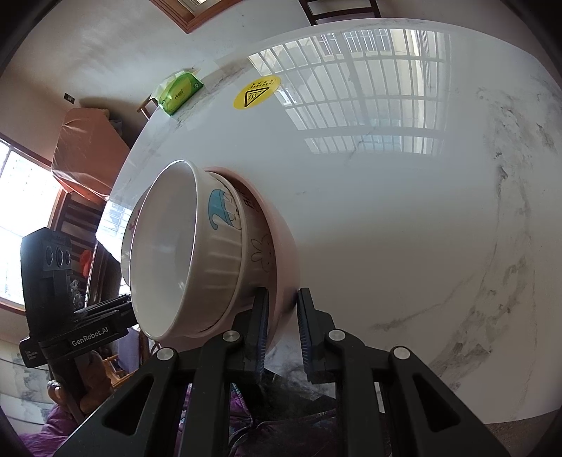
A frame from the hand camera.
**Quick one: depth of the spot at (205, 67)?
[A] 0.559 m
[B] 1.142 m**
A

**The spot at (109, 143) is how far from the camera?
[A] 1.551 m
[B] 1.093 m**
A

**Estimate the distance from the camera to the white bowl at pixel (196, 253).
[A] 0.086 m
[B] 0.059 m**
A

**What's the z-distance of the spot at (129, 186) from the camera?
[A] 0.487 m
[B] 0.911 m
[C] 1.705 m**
A

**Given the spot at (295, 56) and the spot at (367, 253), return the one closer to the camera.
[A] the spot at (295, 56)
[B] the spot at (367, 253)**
B

